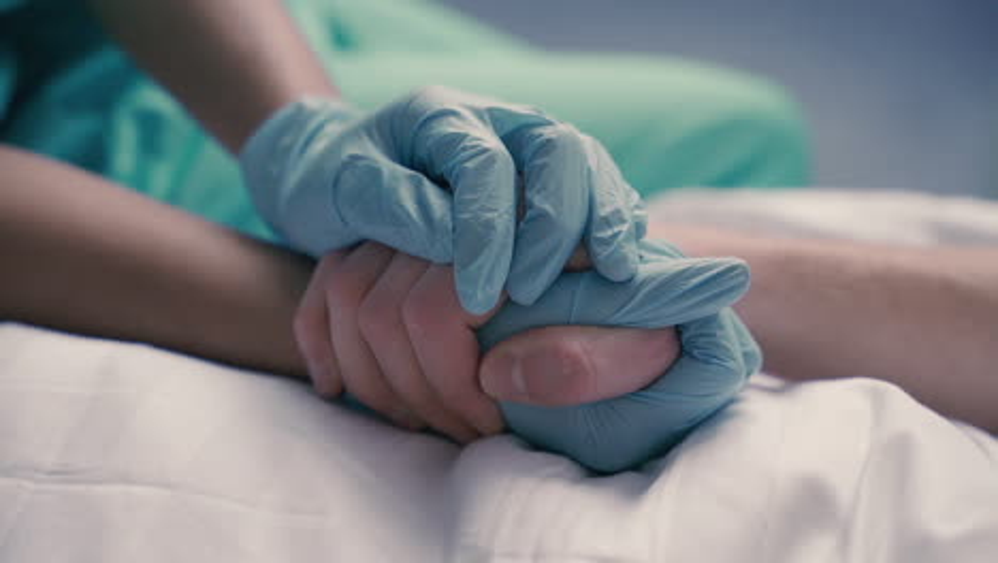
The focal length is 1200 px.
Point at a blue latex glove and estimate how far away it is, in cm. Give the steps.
Location: (446, 190)
Endpoints: (242, 156), (642, 220)
Apparent span = √((642 − 242)² + (220 − 156)²) = 405 px
Actual span ≈ 14.5 cm
Depth = focal length × actual span ÷ apparent span = 1200 × 14.5 ÷ 405 = 43.0 cm
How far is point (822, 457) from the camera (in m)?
0.393
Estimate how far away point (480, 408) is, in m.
0.436
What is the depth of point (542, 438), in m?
0.431
